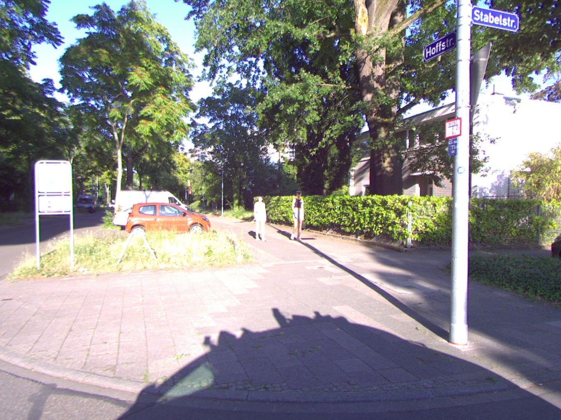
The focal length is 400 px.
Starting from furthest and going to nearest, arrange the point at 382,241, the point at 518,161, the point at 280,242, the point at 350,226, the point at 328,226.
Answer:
the point at 518,161 > the point at 328,226 > the point at 350,226 > the point at 280,242 > the point at 382,241

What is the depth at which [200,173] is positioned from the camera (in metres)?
48.0

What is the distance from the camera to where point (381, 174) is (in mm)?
15349

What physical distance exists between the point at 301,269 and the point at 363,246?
407 cm

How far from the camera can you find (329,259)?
984 centimetres

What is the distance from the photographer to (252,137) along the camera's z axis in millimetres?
37300

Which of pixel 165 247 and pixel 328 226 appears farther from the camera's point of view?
pixel 328 226

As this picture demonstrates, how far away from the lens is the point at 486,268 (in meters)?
7.99

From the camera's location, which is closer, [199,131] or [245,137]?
[245,137]

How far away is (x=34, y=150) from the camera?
3388 cm

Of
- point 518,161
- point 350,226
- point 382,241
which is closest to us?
point 382,241

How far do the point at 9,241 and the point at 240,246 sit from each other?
32.1 feet

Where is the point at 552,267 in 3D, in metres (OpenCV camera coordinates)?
(4.90, 1.00, 7.37)

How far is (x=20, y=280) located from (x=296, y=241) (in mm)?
8284

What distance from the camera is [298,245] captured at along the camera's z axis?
12.6m

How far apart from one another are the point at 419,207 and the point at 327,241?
322 cm

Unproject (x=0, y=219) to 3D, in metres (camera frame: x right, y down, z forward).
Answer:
(-18.22, 0.59, 25.22)

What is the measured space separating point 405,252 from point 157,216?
9.98 m

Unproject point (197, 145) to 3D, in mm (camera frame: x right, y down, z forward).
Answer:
(-8790, -6552, 41850)

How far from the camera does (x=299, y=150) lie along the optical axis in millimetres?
24693

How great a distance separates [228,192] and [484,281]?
127 ft

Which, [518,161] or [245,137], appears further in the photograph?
[245,137]

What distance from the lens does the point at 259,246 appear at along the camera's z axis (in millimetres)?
12478
